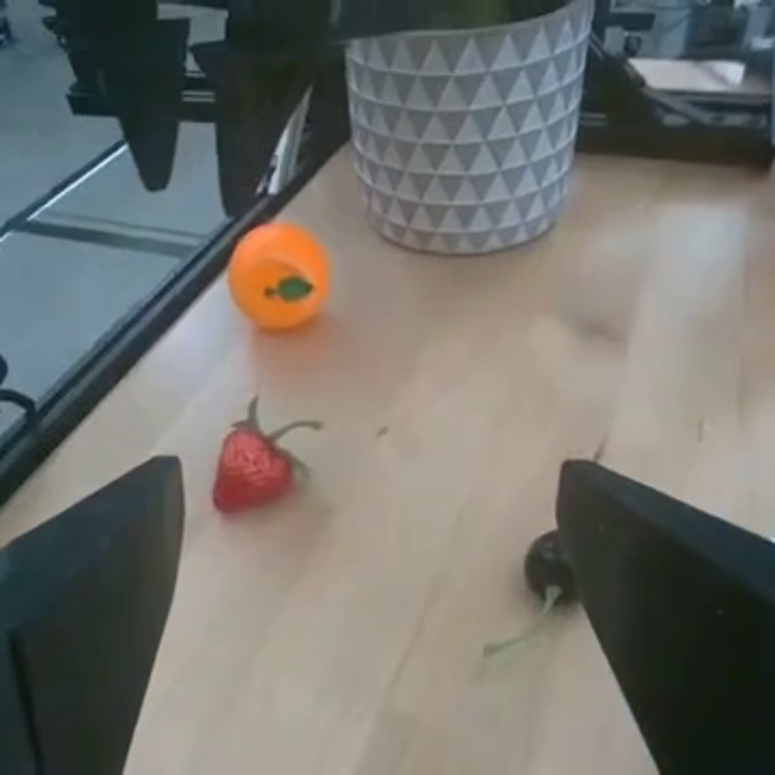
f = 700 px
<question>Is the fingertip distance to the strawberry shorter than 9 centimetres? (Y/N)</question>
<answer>N</answer>
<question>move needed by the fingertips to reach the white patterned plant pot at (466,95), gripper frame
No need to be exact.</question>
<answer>7 centimetres to the right; 7 centimetres up; 28 centimetres forward</answer>
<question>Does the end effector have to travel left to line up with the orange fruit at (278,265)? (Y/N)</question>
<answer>Y</answer>
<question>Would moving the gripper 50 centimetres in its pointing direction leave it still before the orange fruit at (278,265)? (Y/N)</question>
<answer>N</answer>
